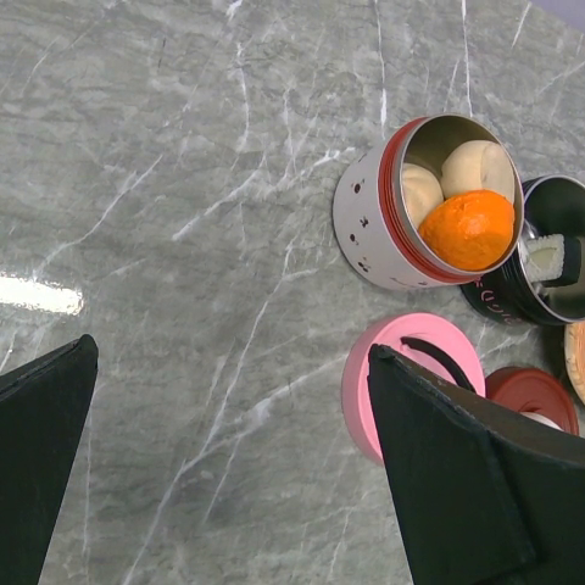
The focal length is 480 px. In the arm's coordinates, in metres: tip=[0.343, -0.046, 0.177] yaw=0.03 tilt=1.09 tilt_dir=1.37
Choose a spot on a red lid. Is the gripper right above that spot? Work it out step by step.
Red lid: pixel (517, 389)
Spot straight below the gripper: (137, 360)
Offset right in the picture ≈ 0.314 m
Offset up in the picture ≈ -0.019 m
Picture right, in the arm's axes = (cos(yaw), sin(yaw)) = (cos(0.03), sin(0.03)) = (1.000, 0.030)
Picture up, in the arm's axes = (-sin(yaw), cos(yaw)) = (-0.030, 1.000)
Move = offset right × picture right + offset up × picture up = 0.314 × (1.000, 0.030) + (-0.019) × (-0.030, 1.000) = (0.315, -0.010) m
Target = tip + move = (0.343, -0.046) + (0.315, -0.010) = (0.658, -0.056) m
Length of the move = √(0.315² + (-0.010)²) = 0.315 m
Lined up (within 0.02 m)? 0.315 ≥ 0.02, so no
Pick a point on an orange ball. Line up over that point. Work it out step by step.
Orange ball: pixel (468, 230)
Spot straight below the gripper: (137, 360)
Offset right in the picture ≈ 0.180 m
Offset up in the picture ≈ 0.081 m
Picture right, in the arm's axes = (cos(yaw), sin(yaw)) = (cos(0.03), sin(0.03)) = (1.000, 0.030)
Picture up, in the arm's axes = (-sin(yaw), cos(yaw)) = (-0.030, 1.000)
Move = offset right × picture right + offset up × picture up = 0.180 × (1.000, 0.030) + 0.081 × (-0.030, 1.000) = (0.178, 0.086) m
Target = tip + move = (0.343, -0.046) + (0.178, 0.086) = (0.521, 0.040) m
Length of the move = √(0.178² + 0.086²) = 0.198 m
Lined up before moving (within 0.02 m)? 0.198 ≥ 0.02, so no
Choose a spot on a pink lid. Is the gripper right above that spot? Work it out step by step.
Pink lid: pixel (430, 328)
Spot straight below the gripper: (137, 360)
Offset right in the picture ≈ 0.217 m
Offset up in the picture ≈ 0.028 m
Picture right, in the arm's axes = (cos(yaw), sin(yaw)) = (cos(0.03), sin(0.03)) = (1.000, 0.030)
Picture up, in the arm's axes = (-sin(yaw), cos(yaw)) = (-0.030, 1.000)
Move = offset right × picture right + offset up × picture up = 0.217 × (1.000, 0.030) + 0.028 × (-0.030, 1.000) = (0.216, 0.035) m
Target = tip + move = (0.343, -0.046) + (0.216, 0.035) = (0.559, -0.011) m
Length of the move = √(0.216² + 0.035²) = 0.219 m
Lined up (within 0.02 m)? 0.219 ≥ 0.02, so no
